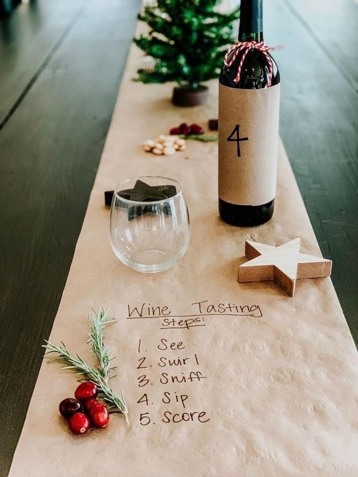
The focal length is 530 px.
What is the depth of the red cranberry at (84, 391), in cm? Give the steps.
Endpoints: (74, 392), (97, 392)
Actual size ≈ 2.4 cm
Size in the image = 97 - 74 = 23 px
Depth = focal length · actual size / size in the image = 530 · 2.4 / 23 = 55.3 cm
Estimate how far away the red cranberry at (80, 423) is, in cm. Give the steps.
Endpoints: (79, 411), (79, 435)
Actual size ≈ 2.3 cm
Size in the image = 435 - 411 = 24 px
Depth = focal length · actual size / size in the image = 530 · 2.3 / 24 = 50.8 cm
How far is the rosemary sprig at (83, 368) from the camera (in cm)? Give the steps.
Endpoints: (99, 308), (114, 412)
Actual size ≈ 11.9 cm
Size in the image = √((114 - 99)² + (412 - 308)²) = 105 px
Depth = focal length · actual size / size in the image = 530 · 11.9 / 105 = 60.1 cm
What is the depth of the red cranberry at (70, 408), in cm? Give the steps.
Endpoints: (60, 414), (79, 401)
Actual size ≈ 2.3 cm
Size in the image = √((79 - 60)² + (414 - 401)²) = 23 px
Depth = focal length · actual size / size in the image = 530 · 2.3 / 23 = 53.0 cm
